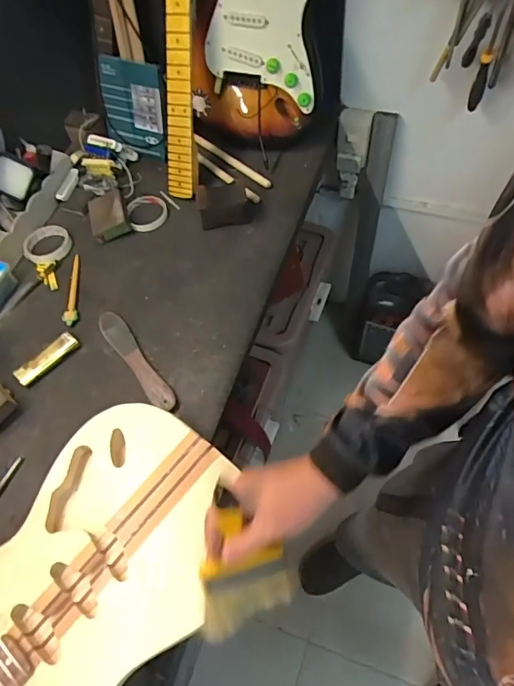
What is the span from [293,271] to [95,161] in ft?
1.718

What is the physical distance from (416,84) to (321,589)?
1.266 metres

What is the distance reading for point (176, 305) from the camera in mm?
853

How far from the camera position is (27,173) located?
2.971ft

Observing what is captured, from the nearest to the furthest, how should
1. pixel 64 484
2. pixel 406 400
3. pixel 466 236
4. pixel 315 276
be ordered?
pixel 406 400 → pixel 64 484 → pixel 466 236 → pixel 315 276

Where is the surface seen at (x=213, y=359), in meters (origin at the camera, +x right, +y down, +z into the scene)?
(-0.071, 0.028, 0.781)

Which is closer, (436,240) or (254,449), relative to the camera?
(254,449)

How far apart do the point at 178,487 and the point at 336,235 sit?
923 mm

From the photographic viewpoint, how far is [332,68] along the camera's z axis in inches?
38.23

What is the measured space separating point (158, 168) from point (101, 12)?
0.313 metres

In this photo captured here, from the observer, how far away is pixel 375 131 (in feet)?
3.566

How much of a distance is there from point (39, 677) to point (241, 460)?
0.563 m

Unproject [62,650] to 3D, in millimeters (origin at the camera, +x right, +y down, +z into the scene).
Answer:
(-232, 366, 566)

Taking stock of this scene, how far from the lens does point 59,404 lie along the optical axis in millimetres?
761

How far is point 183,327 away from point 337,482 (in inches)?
16.80

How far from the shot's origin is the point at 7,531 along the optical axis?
66.2 cm

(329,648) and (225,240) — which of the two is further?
(329,648)

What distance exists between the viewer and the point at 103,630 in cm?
57.3

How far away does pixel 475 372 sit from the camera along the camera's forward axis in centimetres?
40.9

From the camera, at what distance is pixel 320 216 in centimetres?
135.5

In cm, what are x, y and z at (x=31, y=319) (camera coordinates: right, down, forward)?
(-39.7, -4.1, 83.2)

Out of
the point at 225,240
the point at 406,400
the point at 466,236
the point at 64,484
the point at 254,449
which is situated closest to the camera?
the point at 406,400

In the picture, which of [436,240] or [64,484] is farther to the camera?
[436,240]
